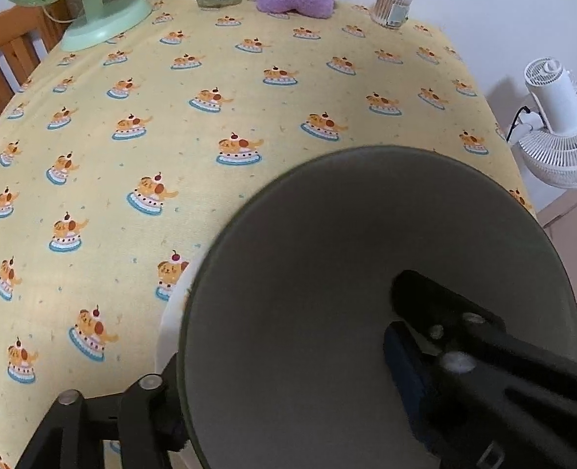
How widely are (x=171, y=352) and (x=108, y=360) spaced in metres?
0.071

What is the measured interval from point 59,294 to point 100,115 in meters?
0.196

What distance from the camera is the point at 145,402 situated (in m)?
0.065

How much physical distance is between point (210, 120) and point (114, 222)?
0.129m

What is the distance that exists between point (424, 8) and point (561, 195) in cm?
99.2

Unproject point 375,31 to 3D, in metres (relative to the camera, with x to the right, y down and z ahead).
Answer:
(0.132, -0.323, 0.384)

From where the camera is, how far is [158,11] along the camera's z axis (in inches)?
14.87

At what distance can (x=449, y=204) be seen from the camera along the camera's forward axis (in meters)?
0.096

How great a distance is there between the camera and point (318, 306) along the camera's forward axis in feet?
0.348

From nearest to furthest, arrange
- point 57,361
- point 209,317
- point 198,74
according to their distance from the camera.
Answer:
point 209,317, point 57,361, point 198,74

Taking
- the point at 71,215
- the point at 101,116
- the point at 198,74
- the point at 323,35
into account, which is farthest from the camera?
the point at 323,35

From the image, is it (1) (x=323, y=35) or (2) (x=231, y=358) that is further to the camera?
(1) (x=323, y=35)

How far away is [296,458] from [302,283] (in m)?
0.062

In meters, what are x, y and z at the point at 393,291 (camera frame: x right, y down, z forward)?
(0.043, 0.023, 0.116)

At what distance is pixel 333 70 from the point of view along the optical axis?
0.319 metres

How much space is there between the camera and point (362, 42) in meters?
0.361

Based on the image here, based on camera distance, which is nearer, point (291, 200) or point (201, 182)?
point (291, 200)

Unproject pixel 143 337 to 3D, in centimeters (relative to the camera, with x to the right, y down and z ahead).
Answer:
(-10.0, 6.9, 18.1)

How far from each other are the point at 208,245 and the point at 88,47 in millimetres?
417

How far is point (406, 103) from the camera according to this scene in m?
0.306

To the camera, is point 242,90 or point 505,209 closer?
point 505,209

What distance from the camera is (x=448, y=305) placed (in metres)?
0.089

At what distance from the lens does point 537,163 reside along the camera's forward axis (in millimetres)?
469
